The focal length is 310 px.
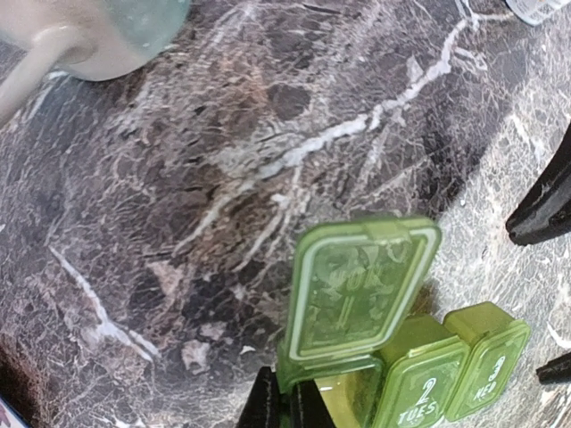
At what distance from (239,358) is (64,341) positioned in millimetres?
88

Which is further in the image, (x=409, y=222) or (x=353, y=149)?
(x=353, y=149)

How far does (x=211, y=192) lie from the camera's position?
0.116 m

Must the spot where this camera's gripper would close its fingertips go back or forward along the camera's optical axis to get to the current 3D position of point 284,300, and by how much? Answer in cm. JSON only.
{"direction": "forward", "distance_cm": 2.5}

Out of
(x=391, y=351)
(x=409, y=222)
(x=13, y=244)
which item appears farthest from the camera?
(x=13, y=244)

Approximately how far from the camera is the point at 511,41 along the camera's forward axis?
0.385 ft

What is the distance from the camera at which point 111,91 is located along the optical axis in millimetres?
114

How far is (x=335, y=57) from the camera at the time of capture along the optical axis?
0.116 m

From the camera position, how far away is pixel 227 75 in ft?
0.377

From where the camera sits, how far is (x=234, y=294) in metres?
0.117

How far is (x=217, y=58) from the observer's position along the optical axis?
4.51 inches

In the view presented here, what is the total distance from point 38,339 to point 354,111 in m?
0.187

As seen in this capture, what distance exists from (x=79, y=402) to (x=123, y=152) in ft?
0.429

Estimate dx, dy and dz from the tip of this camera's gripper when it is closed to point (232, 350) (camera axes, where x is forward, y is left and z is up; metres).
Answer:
(0.025, 0.021, -0.002)

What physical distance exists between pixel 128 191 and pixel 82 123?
4.1cm

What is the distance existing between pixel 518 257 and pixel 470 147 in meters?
0.062

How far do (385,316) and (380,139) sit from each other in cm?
7.7

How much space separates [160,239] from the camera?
0.380 feet

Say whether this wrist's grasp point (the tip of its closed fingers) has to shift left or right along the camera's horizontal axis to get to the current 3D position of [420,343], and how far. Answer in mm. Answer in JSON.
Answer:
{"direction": "right", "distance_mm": 38}

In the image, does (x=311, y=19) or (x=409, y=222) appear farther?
(x=311, y=19)

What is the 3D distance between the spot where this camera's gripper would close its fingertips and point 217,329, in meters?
0.037

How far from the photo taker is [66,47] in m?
0.064

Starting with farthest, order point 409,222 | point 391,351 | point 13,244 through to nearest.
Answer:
point 13,244 > point 391,351 > point 409,222

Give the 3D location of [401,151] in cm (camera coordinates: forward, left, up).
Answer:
(11.7, -5.0, 2.6)

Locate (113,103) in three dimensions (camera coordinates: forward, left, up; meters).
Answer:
(0.114, 0.071, 0.048)

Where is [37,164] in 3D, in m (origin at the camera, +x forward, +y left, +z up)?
(0.113, 0.114, 0.024)

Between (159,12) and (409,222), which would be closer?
(409,222)
